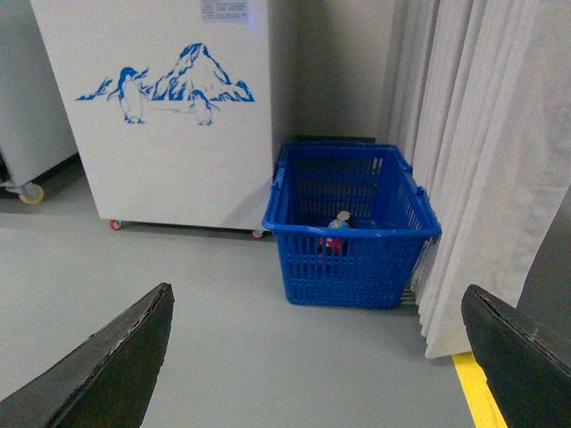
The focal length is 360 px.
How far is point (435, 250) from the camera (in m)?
0.654
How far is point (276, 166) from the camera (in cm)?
91.4
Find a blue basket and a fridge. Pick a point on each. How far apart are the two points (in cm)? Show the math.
Blue basket: at (359, 267), depth ~ 72.8 cm
Fridge: at (177, 91), depth ~ 79.2 cm
Offset across the image ~ 55.1 cm
Depth offset = 79.2 - 72.8 = 6.4 cm
Distance = sqrt(offset across the image**2 + depth offset**2) = sqrt(55.1**2 + 6.4**2) = 55.5 cm
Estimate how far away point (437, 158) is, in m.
0.674
